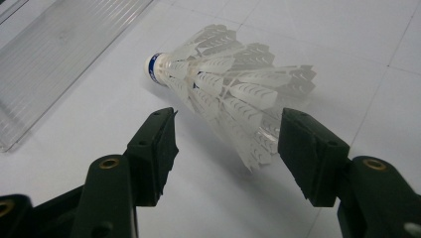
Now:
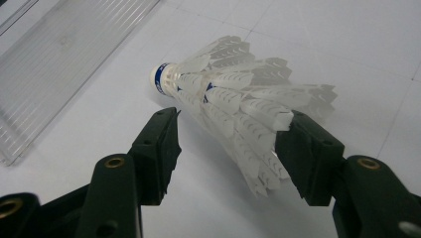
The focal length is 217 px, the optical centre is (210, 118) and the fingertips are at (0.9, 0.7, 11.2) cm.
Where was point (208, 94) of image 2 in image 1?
[196, 80]
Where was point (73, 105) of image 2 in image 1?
[71, 94]
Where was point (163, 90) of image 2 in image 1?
[156, 79]
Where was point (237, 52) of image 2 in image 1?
[225, 40]
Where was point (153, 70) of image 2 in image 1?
[146, 60]
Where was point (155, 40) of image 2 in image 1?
[150, 33]
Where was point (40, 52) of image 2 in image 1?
[39, 45]
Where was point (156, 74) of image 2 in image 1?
[149, 64]
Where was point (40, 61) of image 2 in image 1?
[39, 54]
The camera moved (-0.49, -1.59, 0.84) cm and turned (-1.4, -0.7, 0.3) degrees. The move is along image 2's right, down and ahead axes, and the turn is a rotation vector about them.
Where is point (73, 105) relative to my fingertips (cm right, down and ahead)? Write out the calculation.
Match in image 1: (71, 94)
Lens distortion: small
Without the rotation = (71, 94) rotated by (1.4, 0.7, -0.3) degrees = (74, 90)
Disparity in y = 90 - 105 = -15 px
Pixels from centre = 90 - 118 = -28 px
Depth = (focal length * move down - pixels from centre * move ahead) / disparity = (217 * (-1.59) - (-28) * 0.84) / (-15) = (-345.03 - (-23.52)) / (-15) = -321.51 / (-15) = 21.4 cm
Right of the camera = (x - centre x) * depth / focal length = (73 - 210) * 21.4 / 217 = -13.5 cm
Down from the camera = (y - centre y) * depth / focal length = (105 - 118) * 21.4 / 217 = -1.3 cm
Offset = (right, down, depth) - fingertips = (-13.5, -1.3, 21.4) - (0.9, 0.7, 11.2) = (-14.4, -2.0, 10.2) cm
Between the fingers? no
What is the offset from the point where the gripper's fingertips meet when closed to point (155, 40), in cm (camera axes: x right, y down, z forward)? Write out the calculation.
Match in image 1: (150, 33)
Lens distortion: small
Without the rotation = (150, 33) rotated by (1.4, 0.7, -0.3) degrees = (152, 27)
Disparity in y = 27 - 40 = -13 px
Pixels from centre = 27 - 118 = -91 px
Depth = (focal length * move down - pixels from centre * move ahead) / disparity = (217 * (-1.59) - (-91) * 0.84) / (-13) = (-345.03 - (-76.44)) / (-13) = -268.59 / (-13) = 20.7 cm
Right of the camera ≈ -5.3 cm
Down from the camera ≈ -7.6 cm
Offset = (right, down, depth) - fingertips = (-5.3, -7.6, 20.7) - (0.9, 0.7, 11.2) = (-6.2, -8.3, 9.5) cm
Between the fingers? no
